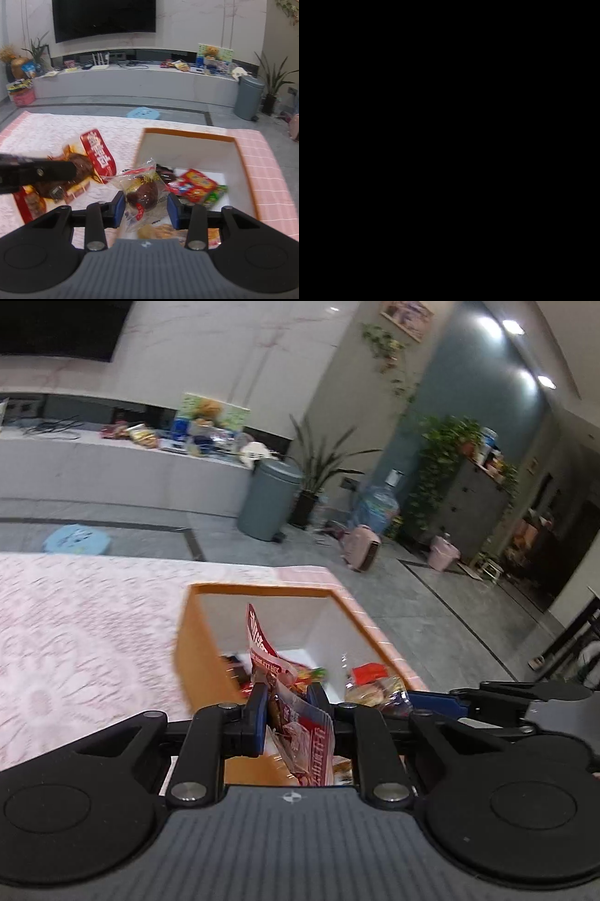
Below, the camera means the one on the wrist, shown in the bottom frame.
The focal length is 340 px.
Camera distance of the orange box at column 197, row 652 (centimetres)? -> That's 33.6 centimetres.
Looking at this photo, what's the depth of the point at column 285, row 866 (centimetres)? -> It's roughly 4.4 centimetres from the lens.
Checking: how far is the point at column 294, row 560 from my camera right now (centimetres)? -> It's about 173.5 centimetres away.
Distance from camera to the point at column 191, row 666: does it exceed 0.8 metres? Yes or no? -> no
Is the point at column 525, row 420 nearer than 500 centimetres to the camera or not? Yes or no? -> yes
